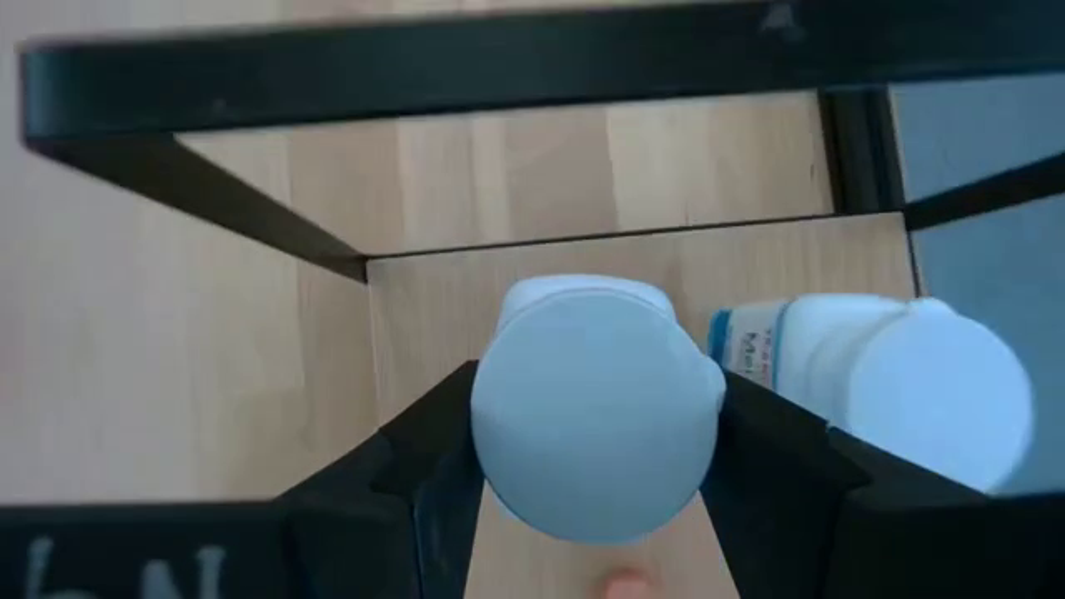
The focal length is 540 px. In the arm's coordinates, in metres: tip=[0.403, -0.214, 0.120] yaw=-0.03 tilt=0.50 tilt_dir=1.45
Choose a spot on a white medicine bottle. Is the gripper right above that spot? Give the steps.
White medicine bottle: pixel (591, 408)
Going straight down, the gripper lands at: (581, 386)
Error right in the image: about -0.002 m
Error up in the image: about -0.003 m
Image right, in the arm's axes = (cos(yaw), sin(yaw)) = (cos(-0.03), sin(-0.03)) = (1.000, -0.030)
Image up, in the arm's axes = (-sin(yaw), cos(yaw)) = (0.030, 1.000)
Move = error right * image right + error up * image up = -0.002 * (1.000, -0.030) + (-0.003) * (0.030, 1.000) = (-0.002, -0.003) m
Target = tip + move = (0.403, -0.214) + (-0.002, -0.003) = (0.401, -0.217) m
Length of the move = sqrt((-0.002)^2 + (-0.003)^2) = 0.004 m
Lined up (within 0.02 m)? 0.004 < 0.02, so yes
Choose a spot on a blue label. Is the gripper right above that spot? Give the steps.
Blue label: pixel (754, 343)
Going straight down, the gripper lands at: (581, 386)
Error right in the image: about 0.053 m
Error up in the image: about 0.011 m
Image right, in the arm's axes = (cos(yaw), sin(yaw)) = (cos(-0.03), sin(-0.03)) = (1.000, -0.030)
Image up, in the arm's axes = (-sin(yaw), cos(yaw)) = (0.030, 1.000)
Move = error right * image right + error up * image up = 0.053 * (1.000, -0.030) + 0.011 * (0.030, 1.000) = (0.053, 0.009) m
Target = tip + move = (0.403, -0.214) + (0.053, 0.009) = (0.456, -0.205) m
Length of the move = sqrt(0.053^2 + 0.009^2) = 0.054 m
Lined up (within 0.02 m)? 0.054 >= 0.02, so no
